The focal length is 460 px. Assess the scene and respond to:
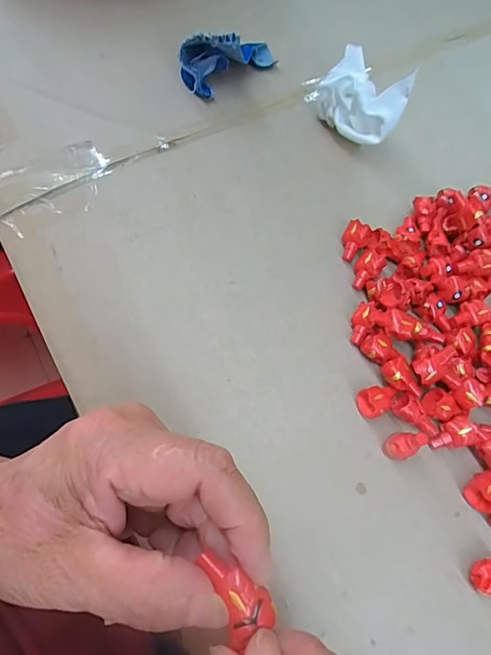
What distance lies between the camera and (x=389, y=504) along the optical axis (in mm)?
246

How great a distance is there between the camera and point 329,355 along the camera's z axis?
0.900ft

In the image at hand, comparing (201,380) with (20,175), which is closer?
(201,380)

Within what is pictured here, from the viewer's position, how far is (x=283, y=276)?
292 millimetres

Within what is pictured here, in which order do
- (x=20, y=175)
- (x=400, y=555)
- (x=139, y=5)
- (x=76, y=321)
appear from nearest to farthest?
1. (x=400, y=555)
2. (x=76, y=321)
3. (x=20, y=175)
4. (x=139, y=5)

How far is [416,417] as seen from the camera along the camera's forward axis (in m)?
0.25

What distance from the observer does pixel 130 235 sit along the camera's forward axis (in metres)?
0.29

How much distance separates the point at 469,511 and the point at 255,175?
242 millimetres

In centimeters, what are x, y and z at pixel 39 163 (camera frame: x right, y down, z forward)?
(-13.9, -11.1, 30.9)

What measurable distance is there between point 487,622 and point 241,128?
33.1 cm

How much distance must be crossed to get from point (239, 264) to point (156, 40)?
0.23m

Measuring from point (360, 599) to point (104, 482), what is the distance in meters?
0.15

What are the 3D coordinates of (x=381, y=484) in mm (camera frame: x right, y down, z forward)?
(74, 85, 249)

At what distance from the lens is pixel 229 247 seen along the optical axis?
294 mm

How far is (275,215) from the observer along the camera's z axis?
30.4 centimetres

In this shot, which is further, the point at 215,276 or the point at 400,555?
the point at 215,276

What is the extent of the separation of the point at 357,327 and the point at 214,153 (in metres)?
0.16

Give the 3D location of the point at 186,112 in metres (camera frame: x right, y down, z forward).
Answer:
(-0.044, -0.158, 0.337)

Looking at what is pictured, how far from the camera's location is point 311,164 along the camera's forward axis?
12.68 inches

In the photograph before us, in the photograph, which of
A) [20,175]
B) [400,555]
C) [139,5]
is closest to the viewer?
[400,555]

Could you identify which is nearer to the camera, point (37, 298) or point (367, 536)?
point (367, 536)

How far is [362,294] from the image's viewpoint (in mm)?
287

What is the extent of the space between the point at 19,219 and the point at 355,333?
22.7 centimetres
